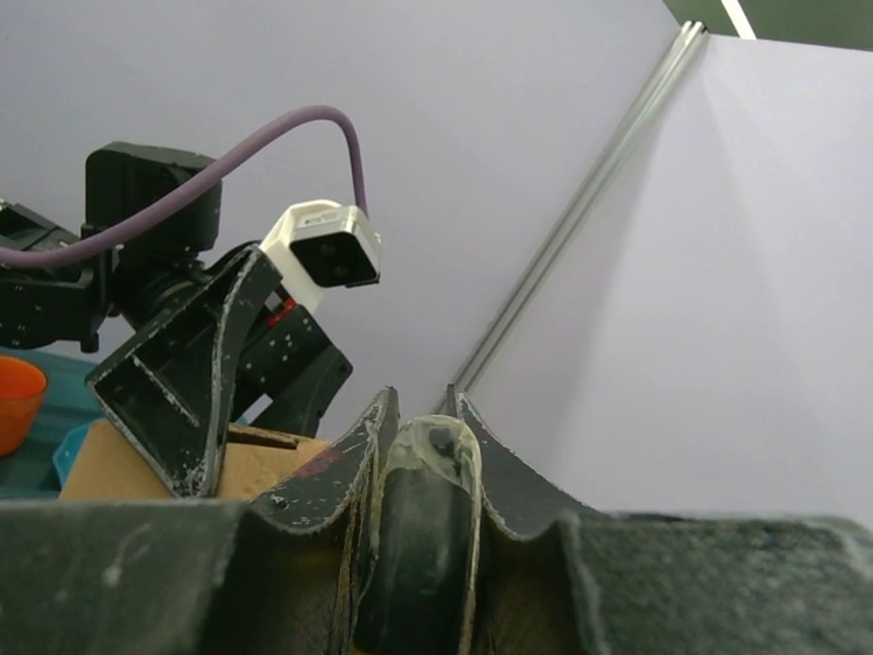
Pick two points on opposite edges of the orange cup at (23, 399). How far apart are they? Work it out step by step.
Physical size ≈ 8.9 cm
Edges: (23, 362), (23, 440)
Size in the image = 440 − 362 = 78 px
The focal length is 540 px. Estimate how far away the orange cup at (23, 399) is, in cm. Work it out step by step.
Depth = focal length × physical size / size in the image = 540 × 8.9 / 78 = 61.6 cm
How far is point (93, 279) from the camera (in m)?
0.306
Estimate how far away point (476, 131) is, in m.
0.786
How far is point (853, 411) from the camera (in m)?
0.582
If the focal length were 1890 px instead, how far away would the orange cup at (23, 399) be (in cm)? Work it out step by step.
Depth = focal length × physical size / size in the image = 1890 × 8.9 / 78 = 215.7 cm
